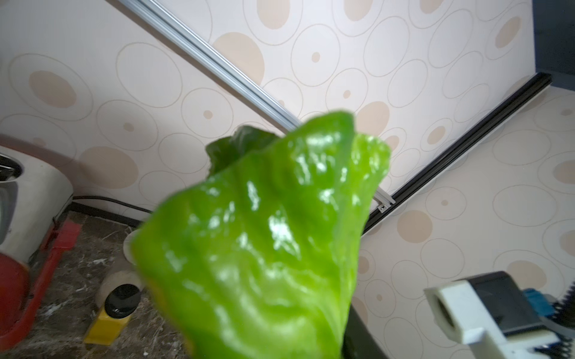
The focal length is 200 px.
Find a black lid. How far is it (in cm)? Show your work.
Pixel: (122, 301)
Opposite edges: (112, 291), (133, 311)
Size in pixels = sqrt((133 - 112)**2 + (311 - 291)**2) = 29 px
True size ~ 4.3 cm
Distance from the camera = focal length * true size / size in pixels = 200 * 4.3 / 29 = 29.7 cm
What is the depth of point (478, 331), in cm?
12.3
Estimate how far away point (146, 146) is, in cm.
44.2
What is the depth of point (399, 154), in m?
0.626
